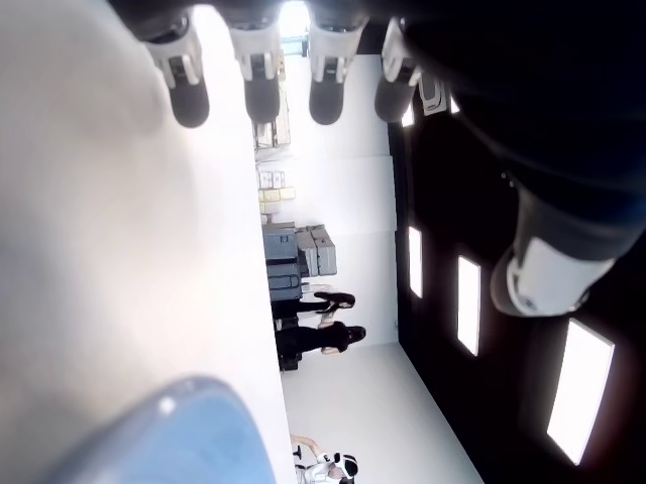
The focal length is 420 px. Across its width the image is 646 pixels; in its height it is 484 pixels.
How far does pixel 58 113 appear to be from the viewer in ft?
0.228

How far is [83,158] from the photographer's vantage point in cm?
8.3

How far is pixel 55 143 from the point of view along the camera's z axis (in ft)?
0.227

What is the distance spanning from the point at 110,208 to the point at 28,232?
0.125ft

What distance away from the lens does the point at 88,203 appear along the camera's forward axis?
8.6 centimetres

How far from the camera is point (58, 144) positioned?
71mm

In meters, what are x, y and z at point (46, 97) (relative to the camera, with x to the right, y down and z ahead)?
(-0.054, -0.030, 0.064)

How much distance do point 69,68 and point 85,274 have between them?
47mm

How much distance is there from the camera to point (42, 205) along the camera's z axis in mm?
66

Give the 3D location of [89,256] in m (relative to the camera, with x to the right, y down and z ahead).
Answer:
(-0.053, 0.001, 0.085)

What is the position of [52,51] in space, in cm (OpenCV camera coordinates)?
(-5.5, -4.1, 6.3)

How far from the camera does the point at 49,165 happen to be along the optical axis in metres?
0.068

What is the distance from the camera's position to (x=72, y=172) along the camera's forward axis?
0.078m

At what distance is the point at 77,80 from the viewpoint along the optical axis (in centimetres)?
7.6

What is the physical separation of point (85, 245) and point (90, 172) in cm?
1.8

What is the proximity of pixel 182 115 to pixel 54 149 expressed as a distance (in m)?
0.078
